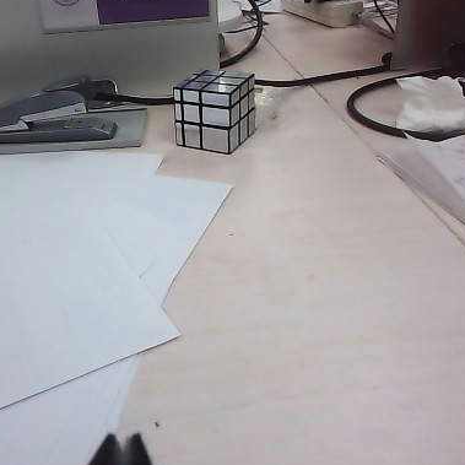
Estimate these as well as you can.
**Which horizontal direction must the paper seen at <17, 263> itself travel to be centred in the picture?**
right

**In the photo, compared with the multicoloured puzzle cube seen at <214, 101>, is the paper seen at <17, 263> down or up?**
down

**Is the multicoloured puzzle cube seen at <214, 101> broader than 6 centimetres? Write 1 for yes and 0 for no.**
1

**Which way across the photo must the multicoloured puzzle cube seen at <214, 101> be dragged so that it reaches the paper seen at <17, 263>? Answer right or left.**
left

